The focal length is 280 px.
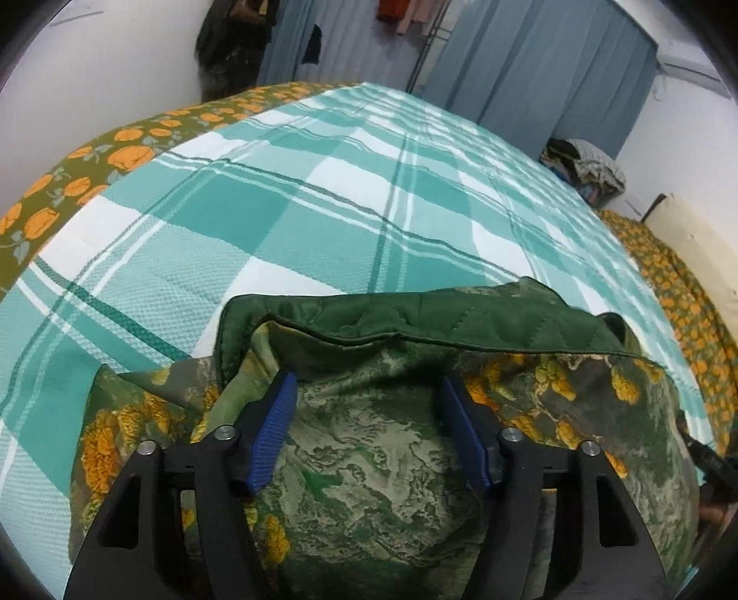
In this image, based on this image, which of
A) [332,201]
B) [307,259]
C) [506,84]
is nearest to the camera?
[307,259]

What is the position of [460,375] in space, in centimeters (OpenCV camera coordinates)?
(3.8, 2.8, 11.0)

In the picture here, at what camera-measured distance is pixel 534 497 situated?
46 mm

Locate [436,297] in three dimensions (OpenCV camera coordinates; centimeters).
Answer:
(3.4, -0.4, 14.1)

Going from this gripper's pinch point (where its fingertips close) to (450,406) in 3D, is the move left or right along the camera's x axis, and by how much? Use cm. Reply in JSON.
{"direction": "right", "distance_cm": 3.1}

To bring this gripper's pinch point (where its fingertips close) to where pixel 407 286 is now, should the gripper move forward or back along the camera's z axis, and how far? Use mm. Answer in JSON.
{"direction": "forward", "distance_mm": 52}

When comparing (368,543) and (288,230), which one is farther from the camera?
(288,230)

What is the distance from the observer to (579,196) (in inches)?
43.26

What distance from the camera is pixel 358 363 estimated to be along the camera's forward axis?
4.50 inches

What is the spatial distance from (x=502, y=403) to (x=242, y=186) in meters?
0.22

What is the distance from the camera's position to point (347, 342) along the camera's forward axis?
11.3 cm

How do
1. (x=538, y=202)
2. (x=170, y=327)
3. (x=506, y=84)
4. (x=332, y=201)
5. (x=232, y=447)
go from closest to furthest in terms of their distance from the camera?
(x=232, y=447) → (x=170, y=327) → (x=332, y=201) → (x=538, y=202) → (x=506, y=84)

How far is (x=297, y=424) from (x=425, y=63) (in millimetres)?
2431

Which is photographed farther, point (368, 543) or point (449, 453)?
point (449, 453)

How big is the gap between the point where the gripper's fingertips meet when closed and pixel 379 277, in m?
0.07

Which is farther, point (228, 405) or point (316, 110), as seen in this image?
point (316, 110)

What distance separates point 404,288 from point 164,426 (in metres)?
0.15

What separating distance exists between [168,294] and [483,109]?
2278 mm

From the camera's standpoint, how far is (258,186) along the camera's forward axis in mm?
198

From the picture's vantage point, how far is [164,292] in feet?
0.38

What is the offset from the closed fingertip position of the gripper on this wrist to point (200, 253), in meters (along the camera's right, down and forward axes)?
(-0.094, -0.064, 0.009)

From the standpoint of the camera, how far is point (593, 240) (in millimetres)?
595

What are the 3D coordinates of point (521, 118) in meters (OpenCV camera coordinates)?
(1.099, -1.342, 1.504)

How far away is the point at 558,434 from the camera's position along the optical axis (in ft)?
0.37

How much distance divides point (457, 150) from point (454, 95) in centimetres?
163.6

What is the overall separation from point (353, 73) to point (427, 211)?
9.313ft

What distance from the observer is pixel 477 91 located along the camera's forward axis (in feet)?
5.00
